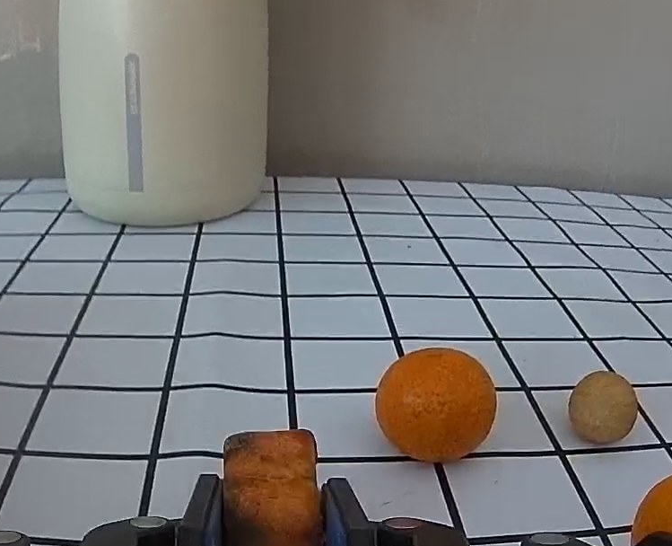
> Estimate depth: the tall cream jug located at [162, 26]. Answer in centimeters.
Roughly 35 cm.
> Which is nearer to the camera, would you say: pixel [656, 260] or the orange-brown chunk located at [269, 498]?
The orange-brown chunk located at [269, 498].
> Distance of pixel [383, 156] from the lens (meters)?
Roughly 0.53 m.
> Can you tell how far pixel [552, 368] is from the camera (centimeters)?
Roughly 28 cm.
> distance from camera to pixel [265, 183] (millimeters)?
Roughly 484 mm.
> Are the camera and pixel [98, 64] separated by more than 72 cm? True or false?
False.
